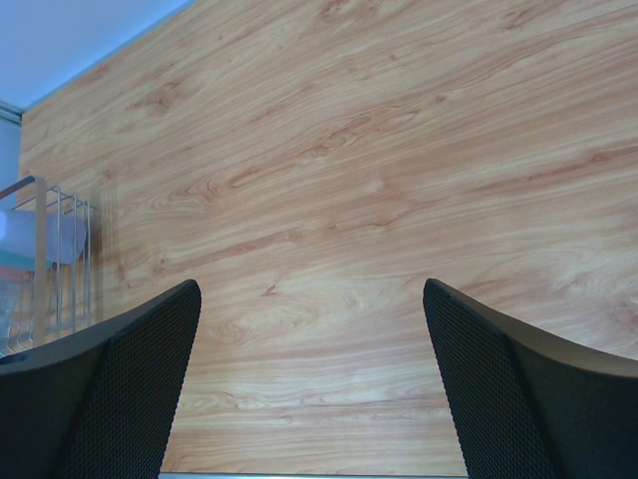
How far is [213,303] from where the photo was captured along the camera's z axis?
0.510 m

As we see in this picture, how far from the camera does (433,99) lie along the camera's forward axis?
41.9 centimetres

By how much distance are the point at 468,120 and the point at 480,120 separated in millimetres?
13

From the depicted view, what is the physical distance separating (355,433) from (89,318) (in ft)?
1.523

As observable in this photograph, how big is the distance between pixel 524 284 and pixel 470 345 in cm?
28.4

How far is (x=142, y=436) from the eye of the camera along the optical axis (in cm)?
10.0

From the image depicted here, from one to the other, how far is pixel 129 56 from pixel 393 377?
0.701 metres

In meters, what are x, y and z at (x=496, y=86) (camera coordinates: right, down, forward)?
(0.186, -0.154, 0.389)

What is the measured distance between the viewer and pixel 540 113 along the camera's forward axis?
36.6 cm

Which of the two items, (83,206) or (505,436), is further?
(83,206)

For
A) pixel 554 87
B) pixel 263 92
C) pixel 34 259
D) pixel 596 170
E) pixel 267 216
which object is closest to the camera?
pixel 596 170

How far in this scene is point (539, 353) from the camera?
7.7 centimetres

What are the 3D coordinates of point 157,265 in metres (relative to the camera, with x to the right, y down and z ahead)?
(-0.234, 0.042, 0.571)

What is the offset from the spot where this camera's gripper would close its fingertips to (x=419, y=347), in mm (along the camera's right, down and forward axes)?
(105, 89, 233)

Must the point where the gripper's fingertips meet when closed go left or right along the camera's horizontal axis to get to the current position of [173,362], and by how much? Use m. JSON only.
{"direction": "left", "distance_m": 0.043}

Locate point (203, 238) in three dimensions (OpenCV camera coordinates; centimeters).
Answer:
(-15.4, 0.0, 53.7)

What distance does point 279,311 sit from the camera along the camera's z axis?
46.1cm

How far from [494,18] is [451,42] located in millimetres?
47

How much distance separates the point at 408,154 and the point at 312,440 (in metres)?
0.328

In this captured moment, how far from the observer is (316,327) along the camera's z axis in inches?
17.18

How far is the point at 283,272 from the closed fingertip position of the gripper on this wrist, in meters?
0.322

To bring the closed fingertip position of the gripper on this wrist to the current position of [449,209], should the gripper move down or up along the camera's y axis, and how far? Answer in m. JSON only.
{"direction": "up", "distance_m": 0.049}

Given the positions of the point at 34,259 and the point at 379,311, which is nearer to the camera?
the point at 379,311

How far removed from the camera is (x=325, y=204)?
458 mm

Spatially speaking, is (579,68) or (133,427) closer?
(133,427)

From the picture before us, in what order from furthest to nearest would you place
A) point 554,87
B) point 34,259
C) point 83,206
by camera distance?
point 83,206
point 34,259
point 554,87

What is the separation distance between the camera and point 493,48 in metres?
0.397
